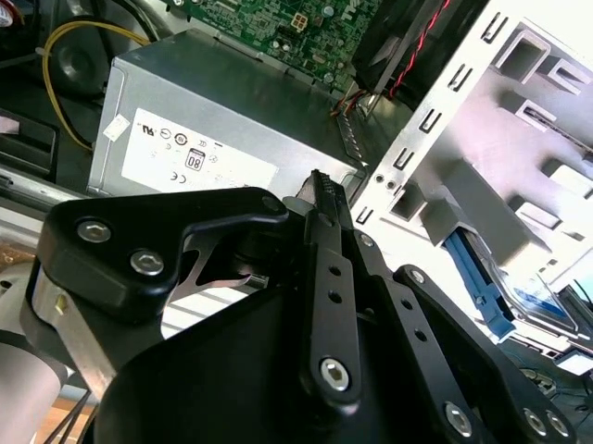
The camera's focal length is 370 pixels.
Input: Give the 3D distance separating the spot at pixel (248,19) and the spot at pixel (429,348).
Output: 28.5 cm
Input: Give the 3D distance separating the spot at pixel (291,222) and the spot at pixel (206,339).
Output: 5.7 cm
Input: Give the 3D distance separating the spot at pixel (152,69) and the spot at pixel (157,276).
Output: 14.2 cm
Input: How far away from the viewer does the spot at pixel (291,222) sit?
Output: Its depth is about 11.8 cm.
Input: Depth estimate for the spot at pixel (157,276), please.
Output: Around 7.2 cm.
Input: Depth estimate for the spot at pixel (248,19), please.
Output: Roughly 28.6 cm.
